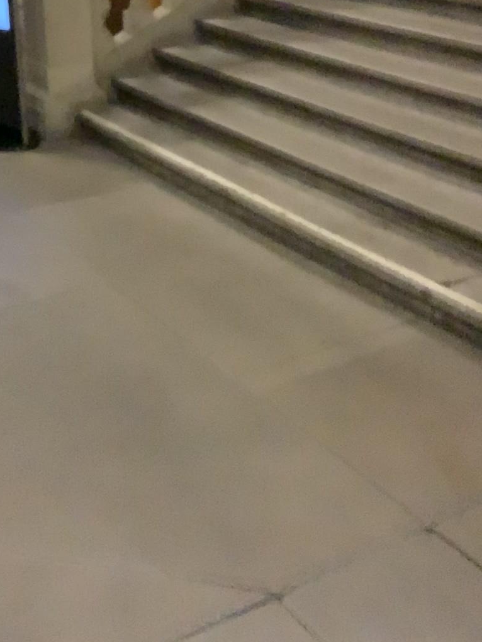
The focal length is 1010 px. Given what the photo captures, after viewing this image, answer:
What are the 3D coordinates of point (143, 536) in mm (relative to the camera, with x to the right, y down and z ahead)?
(-250, 545, 2618)

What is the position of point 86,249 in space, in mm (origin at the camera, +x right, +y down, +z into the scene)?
(-659, -306, 4283)

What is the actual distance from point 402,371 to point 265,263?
3.23 feet

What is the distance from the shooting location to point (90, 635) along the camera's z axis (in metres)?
2.30

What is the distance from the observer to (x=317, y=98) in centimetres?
488

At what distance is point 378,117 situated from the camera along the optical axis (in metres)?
4.62

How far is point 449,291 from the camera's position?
144 inches

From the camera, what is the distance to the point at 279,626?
2340mm

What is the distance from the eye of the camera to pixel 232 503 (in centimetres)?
275

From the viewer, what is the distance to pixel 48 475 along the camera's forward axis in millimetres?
2838

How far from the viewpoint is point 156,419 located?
3110 millimetres

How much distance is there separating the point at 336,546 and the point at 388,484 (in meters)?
0.31

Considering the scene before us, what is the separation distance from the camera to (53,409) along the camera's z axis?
10.3 ft

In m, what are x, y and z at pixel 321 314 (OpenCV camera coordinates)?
(0.30, -0.02, 3.76)
